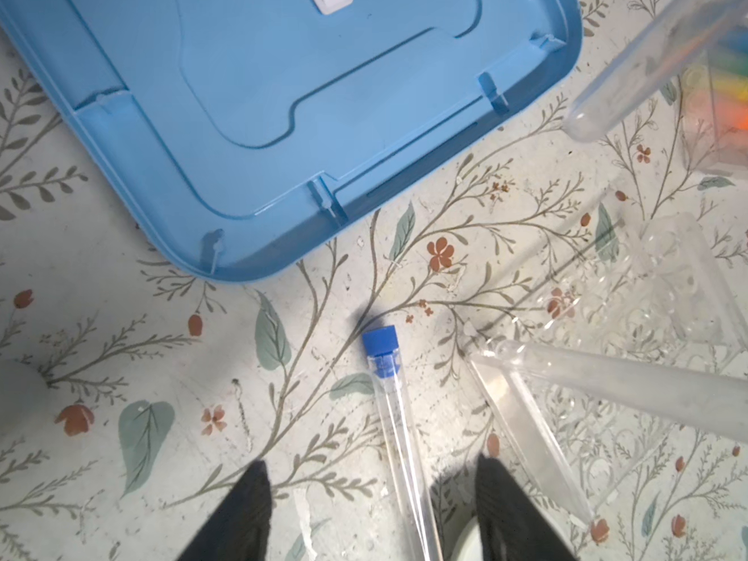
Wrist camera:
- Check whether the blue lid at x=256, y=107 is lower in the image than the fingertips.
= No
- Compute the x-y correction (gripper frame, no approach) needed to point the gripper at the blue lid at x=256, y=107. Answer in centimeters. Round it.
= left by 5, up by 7
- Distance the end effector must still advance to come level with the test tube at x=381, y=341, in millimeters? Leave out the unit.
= 75
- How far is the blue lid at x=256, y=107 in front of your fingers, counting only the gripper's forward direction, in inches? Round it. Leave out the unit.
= 5
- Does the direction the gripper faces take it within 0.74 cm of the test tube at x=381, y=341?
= No
